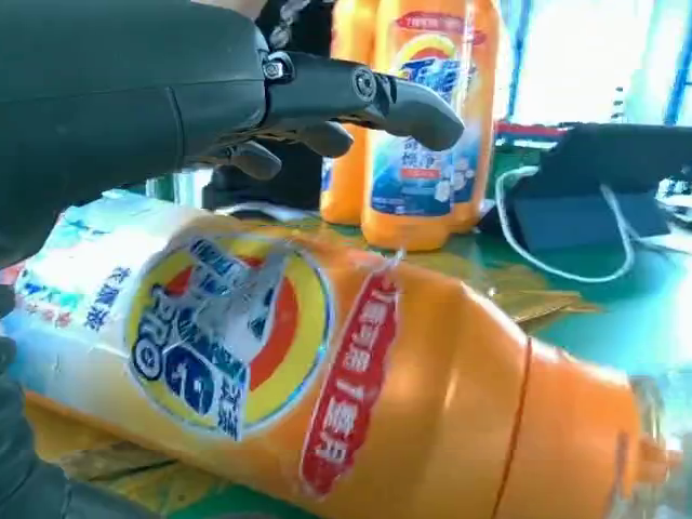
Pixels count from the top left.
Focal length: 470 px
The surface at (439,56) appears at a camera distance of 394 mm.
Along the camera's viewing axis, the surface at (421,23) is 388 mm out.
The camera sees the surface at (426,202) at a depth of 407 mm.
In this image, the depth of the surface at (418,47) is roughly 393 mm.
